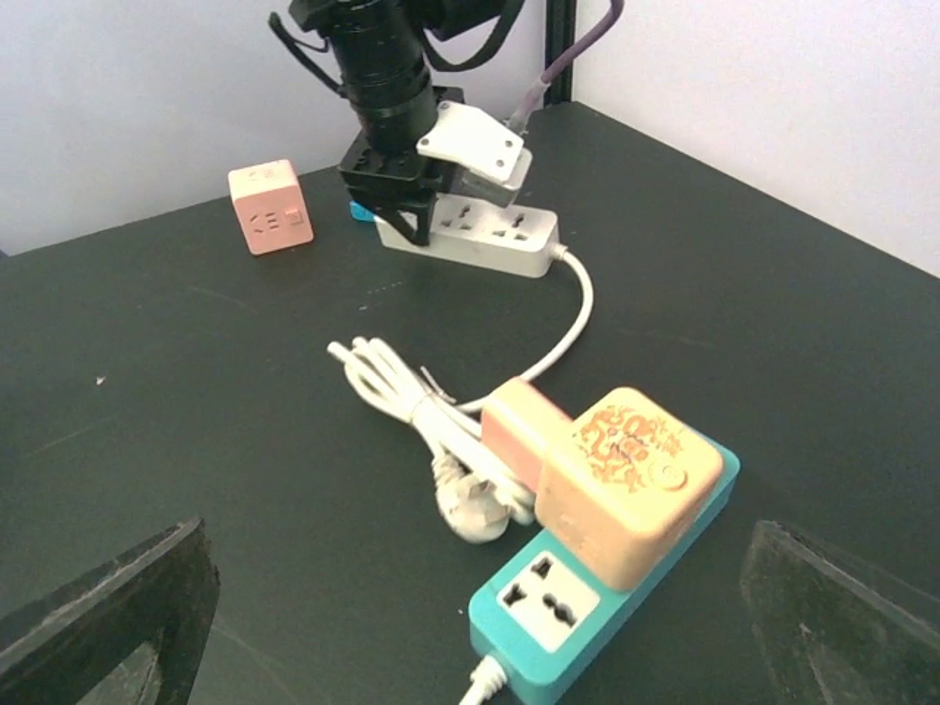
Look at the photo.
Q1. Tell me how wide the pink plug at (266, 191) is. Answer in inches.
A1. 2.2

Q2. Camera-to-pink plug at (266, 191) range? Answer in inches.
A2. 19.5

